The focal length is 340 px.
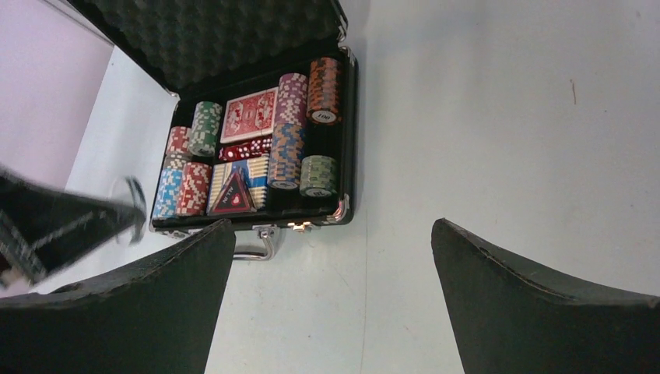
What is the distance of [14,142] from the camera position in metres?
0.638

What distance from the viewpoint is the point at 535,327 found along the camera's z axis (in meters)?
0.072

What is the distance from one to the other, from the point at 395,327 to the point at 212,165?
12.36 inches

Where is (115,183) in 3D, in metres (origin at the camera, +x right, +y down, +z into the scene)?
(-0.387, -0.007, 0.592)

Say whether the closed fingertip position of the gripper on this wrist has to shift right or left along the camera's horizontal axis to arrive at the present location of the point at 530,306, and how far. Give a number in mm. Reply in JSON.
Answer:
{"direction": "right", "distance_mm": 45}

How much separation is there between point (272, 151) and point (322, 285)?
0.509 feet

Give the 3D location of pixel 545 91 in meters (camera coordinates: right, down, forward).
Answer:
(0.193, -0.087, 0.302)

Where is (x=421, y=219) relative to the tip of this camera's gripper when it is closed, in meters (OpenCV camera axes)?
(0.085, 0.012, 0.170)

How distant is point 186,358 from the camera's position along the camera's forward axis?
0.334 ft

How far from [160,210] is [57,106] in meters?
0.491

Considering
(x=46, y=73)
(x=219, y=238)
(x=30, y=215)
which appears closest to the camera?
(x=219, y=238)

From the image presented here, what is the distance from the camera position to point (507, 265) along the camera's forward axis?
9.1 cm

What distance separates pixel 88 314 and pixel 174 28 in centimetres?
44.7

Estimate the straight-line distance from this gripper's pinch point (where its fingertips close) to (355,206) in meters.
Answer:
0.209

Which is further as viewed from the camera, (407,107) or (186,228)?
(186,228)

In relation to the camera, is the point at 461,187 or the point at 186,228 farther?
the point at 186,228

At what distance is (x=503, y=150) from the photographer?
0.995 feet

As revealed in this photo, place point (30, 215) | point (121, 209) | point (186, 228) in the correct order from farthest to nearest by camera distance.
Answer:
point (186, 228) → point (121, 209) → point (30, 215)

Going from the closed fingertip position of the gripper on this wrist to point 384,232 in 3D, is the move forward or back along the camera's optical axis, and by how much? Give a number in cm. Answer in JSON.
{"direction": "forward", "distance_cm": 18.3}

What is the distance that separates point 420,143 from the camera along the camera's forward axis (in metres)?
0.344

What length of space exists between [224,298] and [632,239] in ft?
1.295

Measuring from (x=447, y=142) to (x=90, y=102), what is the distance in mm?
804

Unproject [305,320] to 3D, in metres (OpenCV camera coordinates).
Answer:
(-0.028, 0.136, 0.343)

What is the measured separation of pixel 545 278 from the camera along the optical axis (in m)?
0.082

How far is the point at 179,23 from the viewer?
1.347 feet

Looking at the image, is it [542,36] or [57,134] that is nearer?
[542,36]

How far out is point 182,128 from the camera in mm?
470
